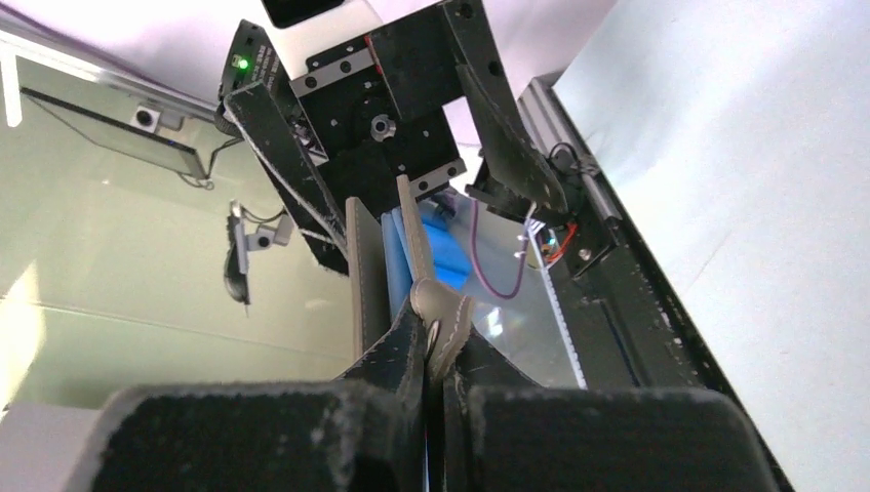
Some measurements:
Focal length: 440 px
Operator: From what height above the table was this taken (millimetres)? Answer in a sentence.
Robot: It's 394 millimetres up.
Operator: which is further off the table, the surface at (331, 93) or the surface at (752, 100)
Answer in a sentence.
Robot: It's the surface at (331, 93).
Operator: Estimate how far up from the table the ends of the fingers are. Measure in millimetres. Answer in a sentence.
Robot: The drop is 326 millimetres.
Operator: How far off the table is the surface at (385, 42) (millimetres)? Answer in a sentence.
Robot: It's 351 millimetres up.
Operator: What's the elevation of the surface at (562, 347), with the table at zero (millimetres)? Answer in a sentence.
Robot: Its height is 0 millimetres.
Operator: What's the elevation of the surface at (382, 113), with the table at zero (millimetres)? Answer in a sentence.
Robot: Its height is 336 millimetres.
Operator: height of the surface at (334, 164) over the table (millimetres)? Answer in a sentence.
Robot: It's 353 millimetres up.
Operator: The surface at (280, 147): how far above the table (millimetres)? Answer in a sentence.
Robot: It's 383 millimetres up.
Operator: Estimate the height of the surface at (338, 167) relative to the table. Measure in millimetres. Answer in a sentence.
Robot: It's 350 millimetres up.
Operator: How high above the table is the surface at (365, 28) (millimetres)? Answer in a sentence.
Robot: Its height is 361 millimetres.
